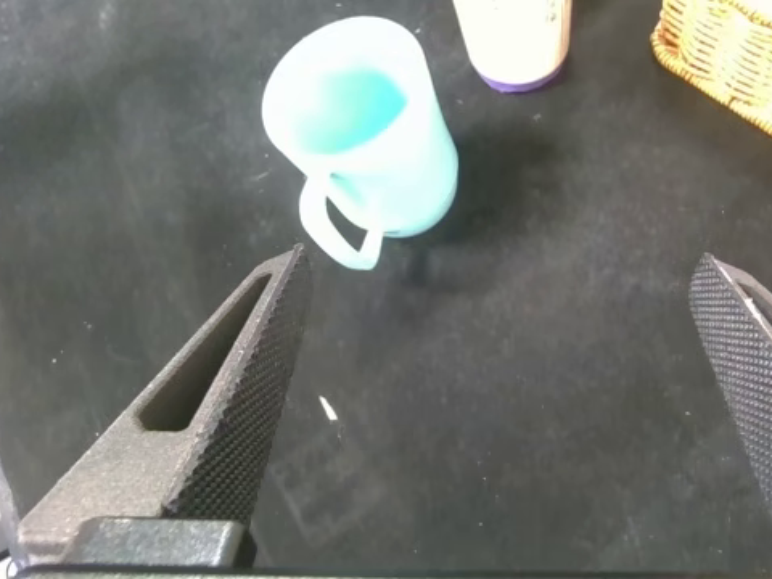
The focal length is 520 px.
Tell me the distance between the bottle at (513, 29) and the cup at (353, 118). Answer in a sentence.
The real-world distance between the bottle at (513, 29) and the cup at (353, 118) is approximately 4.0 inches.
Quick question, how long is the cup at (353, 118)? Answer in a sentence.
The length of the cup at (353, 118) is about 4.2 inches.
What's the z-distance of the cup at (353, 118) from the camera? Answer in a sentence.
In camera coordinates, the cup at (353, 118) has a depth of 10.3 inches.
